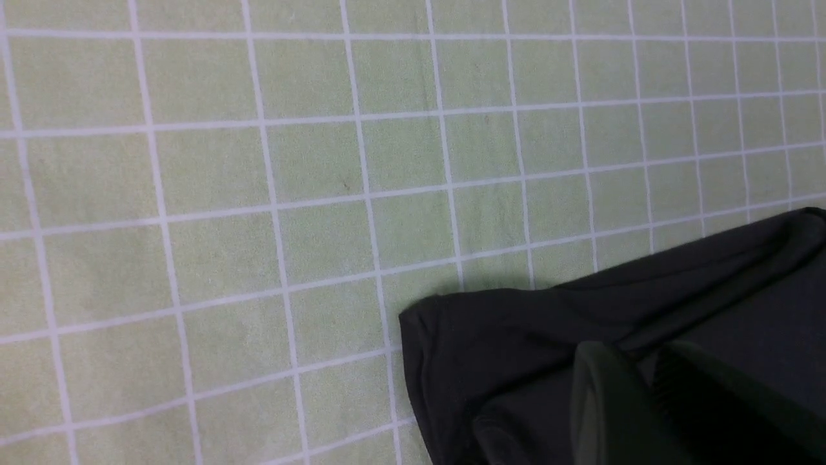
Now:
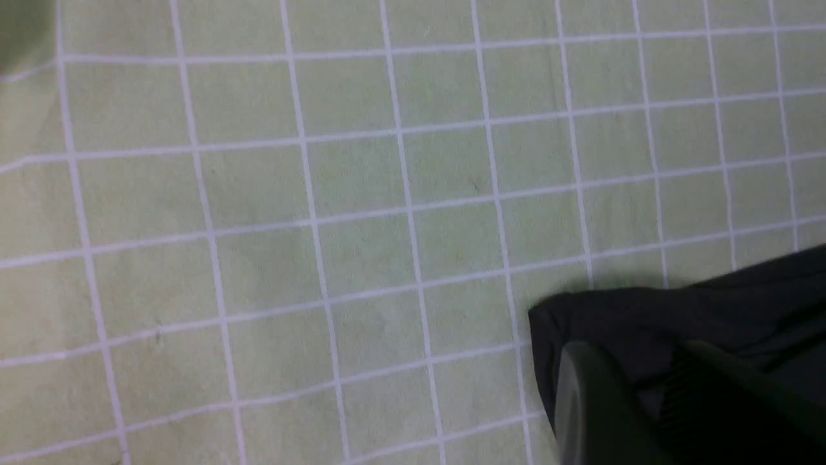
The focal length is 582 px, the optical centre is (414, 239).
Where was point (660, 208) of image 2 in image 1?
[528, 210]
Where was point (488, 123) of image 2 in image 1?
[358, 118]
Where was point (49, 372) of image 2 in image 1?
out of view
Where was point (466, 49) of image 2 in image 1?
[335, 39]
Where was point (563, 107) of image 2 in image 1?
[433, 106]
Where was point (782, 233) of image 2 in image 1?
[638, 234]
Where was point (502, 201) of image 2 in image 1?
[373, 201]
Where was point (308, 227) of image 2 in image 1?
[157, 226]
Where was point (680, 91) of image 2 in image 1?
[547, 96]
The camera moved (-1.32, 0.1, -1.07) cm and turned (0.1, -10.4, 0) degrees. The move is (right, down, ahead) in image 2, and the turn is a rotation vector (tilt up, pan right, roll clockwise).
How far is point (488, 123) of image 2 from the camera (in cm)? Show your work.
In image 1: (358, 118)
Lens distortion: small
With the camera's turn undone = (358, 118) rotated by (-0.1, 10.4, 0) degrees = (464, 119)
Parallax in x = 464 - 488 = -24 px
Pixels from centre = 464 - 414 = 50 px
Depth = (focal length * move right - pixels from centre * move ahead) / parallax = (582 * (-1.32) - 50 * (-1.07)) / (-24) = (-768.24 - (-53.5)) / (-24) = -714.74 / (-24) = 29.8 cm
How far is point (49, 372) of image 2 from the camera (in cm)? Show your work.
In image 1: out of view, so can't triangulate
Estimated depth: about 24.3 cm
